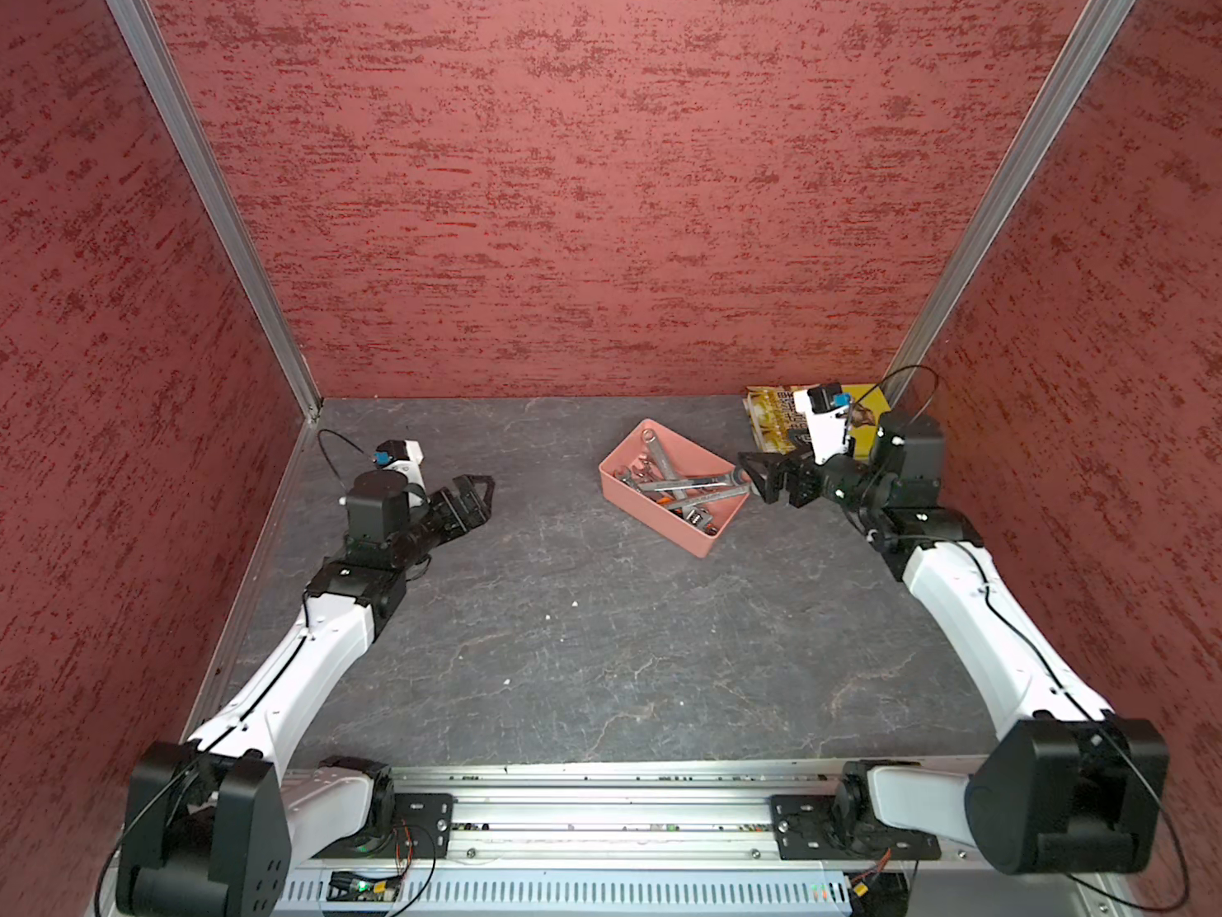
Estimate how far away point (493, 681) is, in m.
0.88
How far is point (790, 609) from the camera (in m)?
0.96
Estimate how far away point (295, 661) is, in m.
0.50
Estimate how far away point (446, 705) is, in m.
0.85
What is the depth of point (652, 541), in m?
1.03
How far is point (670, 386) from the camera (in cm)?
125.4
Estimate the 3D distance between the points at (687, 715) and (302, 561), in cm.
66.6
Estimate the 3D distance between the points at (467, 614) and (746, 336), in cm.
72.2
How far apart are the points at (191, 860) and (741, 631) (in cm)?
73.7
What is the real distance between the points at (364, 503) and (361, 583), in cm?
8.2
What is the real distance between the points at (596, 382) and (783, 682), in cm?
65.7
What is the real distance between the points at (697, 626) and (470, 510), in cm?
41.8
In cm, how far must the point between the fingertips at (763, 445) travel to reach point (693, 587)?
28.7
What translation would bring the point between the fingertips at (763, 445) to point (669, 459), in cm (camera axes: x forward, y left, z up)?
28.0, 8.3, -2.0
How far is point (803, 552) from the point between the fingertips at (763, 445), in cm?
30.2
